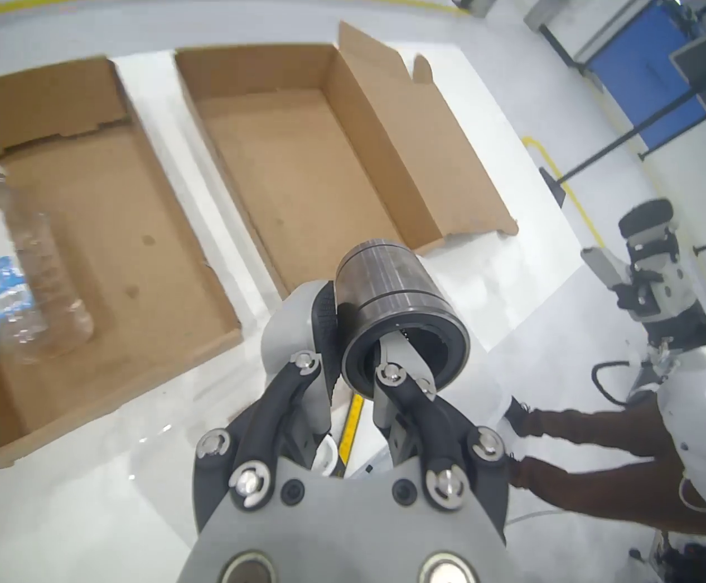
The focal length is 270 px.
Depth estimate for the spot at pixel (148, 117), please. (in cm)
The distance from the camera to the spot at pixel (148, 117) is 31.2 cm.

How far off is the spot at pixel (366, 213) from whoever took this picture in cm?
From the look of it, the spot at pixel (366, 213) is 39.1 cm from the camera.

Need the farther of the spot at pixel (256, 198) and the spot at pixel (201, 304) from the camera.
Of the spot at pixel (256, 198) and the spot at pixel (201, 304), the more distant from the viewpoint is the spot at pixel (256, 198).

